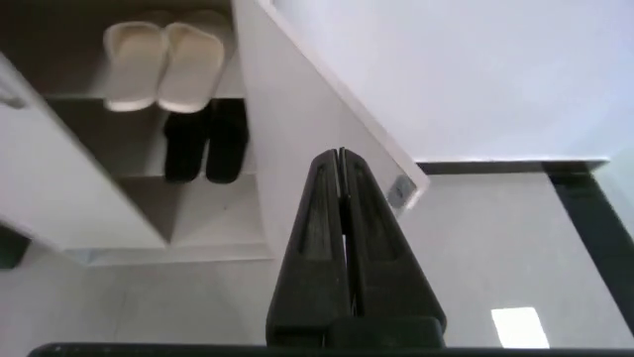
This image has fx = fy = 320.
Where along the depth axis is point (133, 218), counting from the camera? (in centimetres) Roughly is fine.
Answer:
73 centimetres
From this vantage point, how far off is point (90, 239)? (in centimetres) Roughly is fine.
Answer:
80 centimetres
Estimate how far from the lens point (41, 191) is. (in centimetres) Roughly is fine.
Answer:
60 centimetres
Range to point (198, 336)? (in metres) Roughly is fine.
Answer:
0.85 metres
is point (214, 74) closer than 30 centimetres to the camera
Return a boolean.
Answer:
False
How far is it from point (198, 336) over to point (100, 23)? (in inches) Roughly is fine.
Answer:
30 inches
